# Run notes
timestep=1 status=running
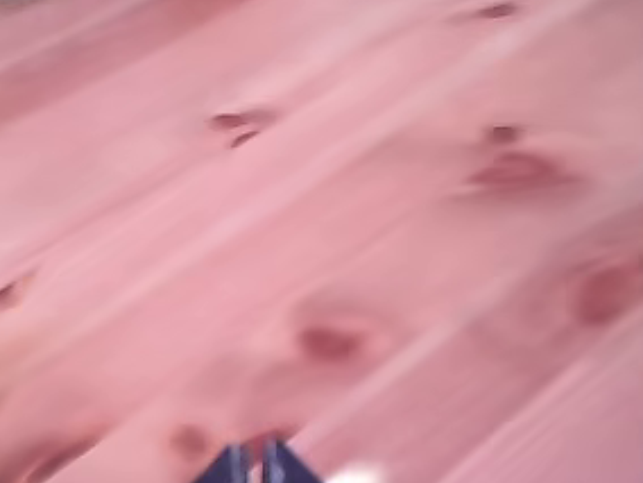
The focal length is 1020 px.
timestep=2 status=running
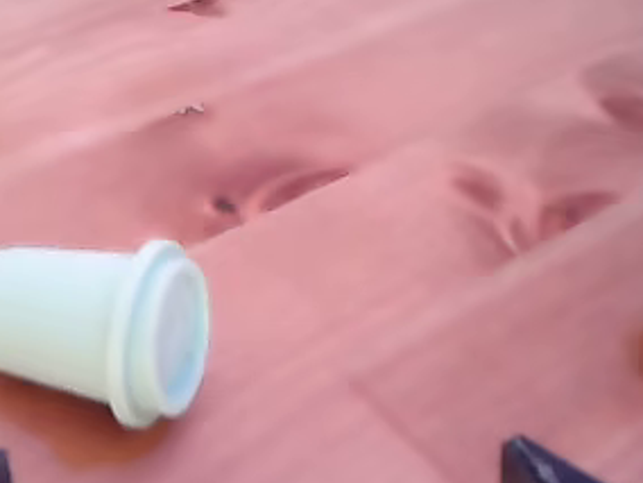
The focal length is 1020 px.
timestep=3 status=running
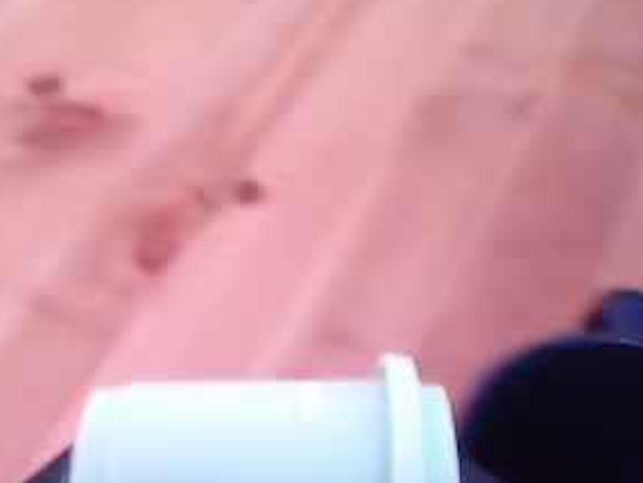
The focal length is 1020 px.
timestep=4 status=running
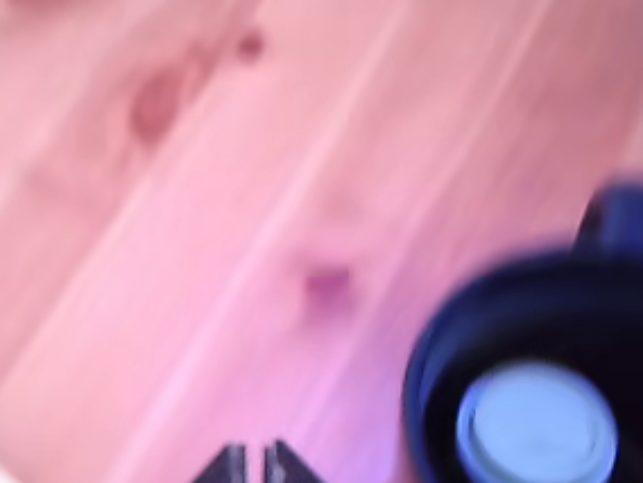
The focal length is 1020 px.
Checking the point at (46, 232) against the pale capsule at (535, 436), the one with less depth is the pale capsule at (535, 436).
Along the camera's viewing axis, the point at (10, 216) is 33.9 cm out.
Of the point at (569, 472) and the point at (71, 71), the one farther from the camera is the point at (71, 71).
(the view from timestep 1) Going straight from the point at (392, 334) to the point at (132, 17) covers 26.7 cm.
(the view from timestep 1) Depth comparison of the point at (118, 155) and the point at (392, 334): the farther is the point at (118, 155).
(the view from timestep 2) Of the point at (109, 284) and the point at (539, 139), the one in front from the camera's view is the point at (109, 284).
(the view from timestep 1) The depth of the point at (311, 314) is 40.1 cm.
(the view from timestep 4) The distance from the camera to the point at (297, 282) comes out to 32.6 cm.
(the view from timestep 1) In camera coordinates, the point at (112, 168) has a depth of 46.7 cm.
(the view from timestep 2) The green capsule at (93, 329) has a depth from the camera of 18.9 cm.
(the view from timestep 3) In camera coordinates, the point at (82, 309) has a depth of 35.7 cm.
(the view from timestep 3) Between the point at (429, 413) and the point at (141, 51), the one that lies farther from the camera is the point at (141, 51).
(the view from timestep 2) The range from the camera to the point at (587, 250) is 26.6 cm.
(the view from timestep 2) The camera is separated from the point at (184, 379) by 20.4 cm.
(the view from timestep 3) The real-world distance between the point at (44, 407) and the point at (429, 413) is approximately 23.9 cm.
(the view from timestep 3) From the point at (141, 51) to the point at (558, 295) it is 20.8 cm.
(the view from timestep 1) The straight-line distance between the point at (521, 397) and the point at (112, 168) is 21.2 cm.
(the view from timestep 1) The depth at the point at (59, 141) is 48.3 cm.
